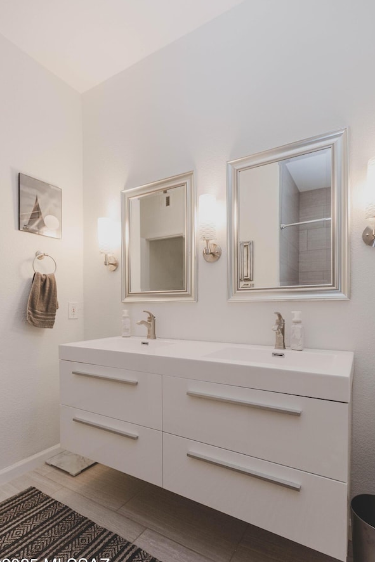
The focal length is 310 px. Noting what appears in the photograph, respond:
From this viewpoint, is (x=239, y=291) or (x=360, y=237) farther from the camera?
(x=239, y=291)

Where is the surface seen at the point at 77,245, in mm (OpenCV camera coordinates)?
(-816, -259, 2303)

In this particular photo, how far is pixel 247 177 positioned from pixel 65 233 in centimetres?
133

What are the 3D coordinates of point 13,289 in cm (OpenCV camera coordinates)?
(-105, 5, 187)

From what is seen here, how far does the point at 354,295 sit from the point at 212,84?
4.53 feet

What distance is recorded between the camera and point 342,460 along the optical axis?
902 millimetres

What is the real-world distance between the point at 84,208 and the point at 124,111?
2.40 feet

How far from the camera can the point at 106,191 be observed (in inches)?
88.1

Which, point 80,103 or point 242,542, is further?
point 80,103

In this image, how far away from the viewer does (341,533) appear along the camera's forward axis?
90 cm

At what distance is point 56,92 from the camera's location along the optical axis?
7.18ft

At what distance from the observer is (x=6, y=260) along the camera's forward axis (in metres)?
1.84

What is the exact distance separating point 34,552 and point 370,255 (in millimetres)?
1870

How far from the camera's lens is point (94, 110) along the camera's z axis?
7.56ft

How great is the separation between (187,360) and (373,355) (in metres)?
0.79

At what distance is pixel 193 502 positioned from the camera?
1.53 m

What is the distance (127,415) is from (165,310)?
0.70 m

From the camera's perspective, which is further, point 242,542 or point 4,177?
point 4,177

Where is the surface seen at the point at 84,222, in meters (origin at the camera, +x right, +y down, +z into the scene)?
(-0.78, -0.44, 2.36)

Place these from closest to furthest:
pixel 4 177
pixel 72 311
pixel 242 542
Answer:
pixel 242 542 < pixel 4 177 < pixel 72 311

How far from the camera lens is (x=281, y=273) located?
1.53m

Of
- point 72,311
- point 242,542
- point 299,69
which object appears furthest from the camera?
point 72,311

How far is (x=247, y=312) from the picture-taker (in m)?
1.61
